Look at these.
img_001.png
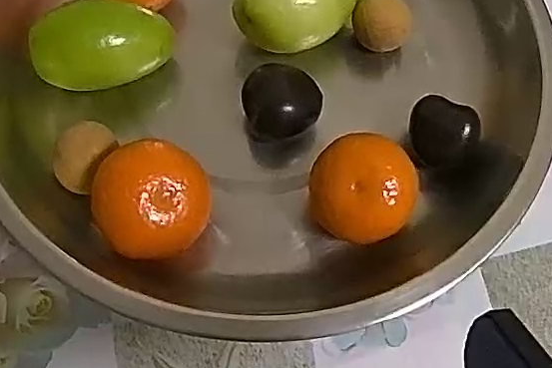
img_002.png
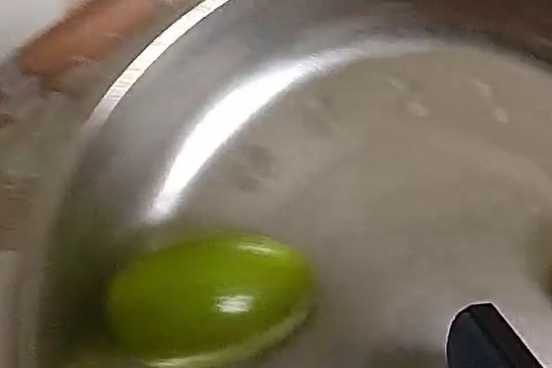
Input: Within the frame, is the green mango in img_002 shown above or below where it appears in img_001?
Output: below
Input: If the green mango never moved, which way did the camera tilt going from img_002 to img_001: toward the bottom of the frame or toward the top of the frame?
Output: toward the bottom of the frame
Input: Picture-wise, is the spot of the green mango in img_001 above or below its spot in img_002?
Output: above
